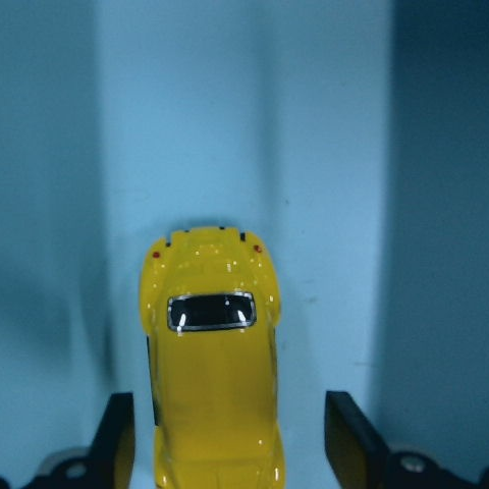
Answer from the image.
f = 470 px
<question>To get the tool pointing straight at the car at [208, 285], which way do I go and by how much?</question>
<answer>Left: 0.8 centimeters, up: 4.8 centimeters.</answer>
